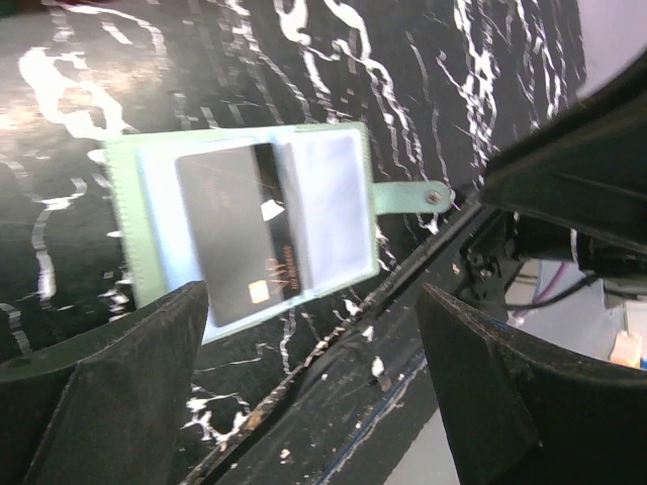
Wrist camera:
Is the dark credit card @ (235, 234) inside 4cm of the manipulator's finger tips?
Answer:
No
